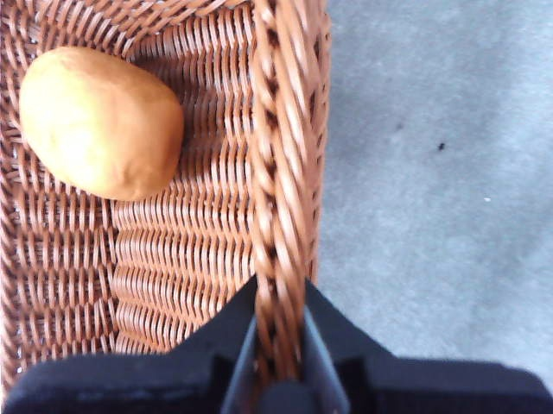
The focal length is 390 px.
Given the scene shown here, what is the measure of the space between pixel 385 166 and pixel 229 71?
0.325 feet

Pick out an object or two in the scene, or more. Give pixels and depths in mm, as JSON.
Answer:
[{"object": "potato", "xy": [99, 121], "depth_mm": 148}]

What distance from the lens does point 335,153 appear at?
0.227 metres

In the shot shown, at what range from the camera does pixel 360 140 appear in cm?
22.2

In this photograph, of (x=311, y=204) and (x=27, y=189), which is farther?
(x=27, y=189)

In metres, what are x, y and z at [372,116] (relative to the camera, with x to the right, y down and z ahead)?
(0.050, -0.050, 0.220)

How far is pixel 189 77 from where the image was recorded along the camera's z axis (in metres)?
0.185

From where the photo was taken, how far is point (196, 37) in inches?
7.13

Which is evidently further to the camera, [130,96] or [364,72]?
[364,72]

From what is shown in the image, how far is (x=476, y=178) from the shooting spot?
197mm

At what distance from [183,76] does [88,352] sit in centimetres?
15.5

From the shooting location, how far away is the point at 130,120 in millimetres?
153

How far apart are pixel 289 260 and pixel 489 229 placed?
0.142 meters

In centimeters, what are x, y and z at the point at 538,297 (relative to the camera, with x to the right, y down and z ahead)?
(12.0, 4.4, 18.4)

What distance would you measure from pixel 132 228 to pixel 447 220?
166 millimetres

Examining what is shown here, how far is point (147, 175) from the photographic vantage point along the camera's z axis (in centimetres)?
16.2

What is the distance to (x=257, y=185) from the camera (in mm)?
97

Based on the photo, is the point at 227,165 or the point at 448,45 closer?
the point at 227,165
